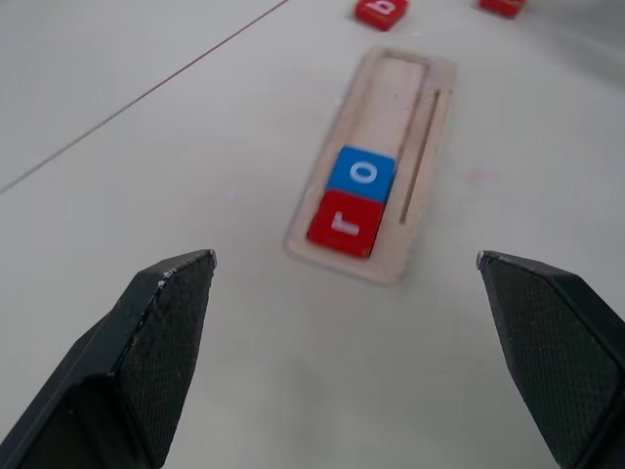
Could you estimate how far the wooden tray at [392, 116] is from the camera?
It's about 215 mm away.
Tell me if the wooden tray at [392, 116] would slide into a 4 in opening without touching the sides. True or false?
True
